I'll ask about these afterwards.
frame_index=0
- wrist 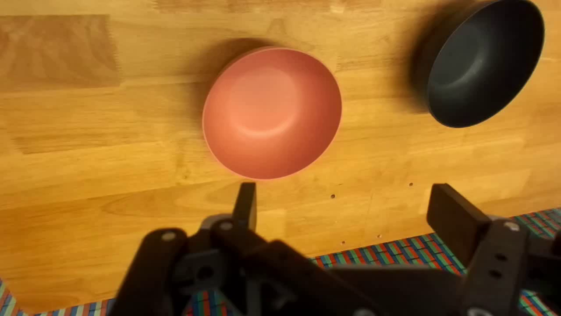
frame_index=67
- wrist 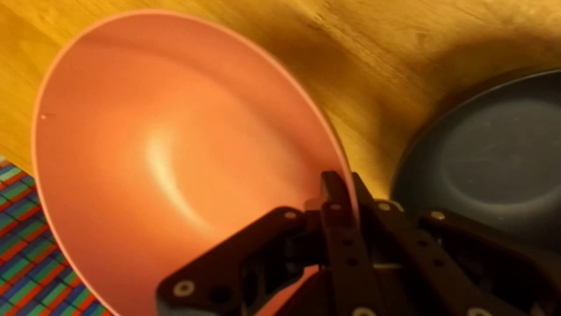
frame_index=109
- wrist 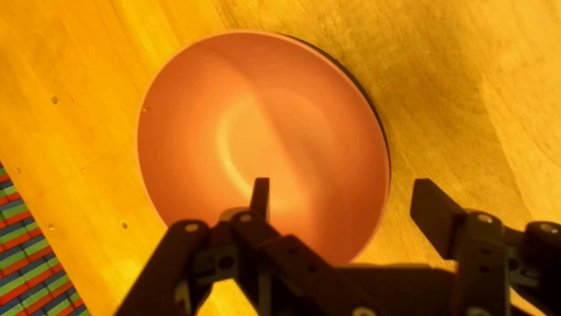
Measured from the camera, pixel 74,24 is 12.6 in away.
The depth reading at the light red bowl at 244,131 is 10.9 in.
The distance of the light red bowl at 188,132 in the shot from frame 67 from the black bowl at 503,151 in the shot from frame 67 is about 9.0 in.
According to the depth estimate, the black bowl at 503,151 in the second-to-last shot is 9.5 in from the camera.
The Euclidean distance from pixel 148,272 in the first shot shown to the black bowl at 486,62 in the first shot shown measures 21.7 in.
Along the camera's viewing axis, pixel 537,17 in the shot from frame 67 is 7.9 in out.
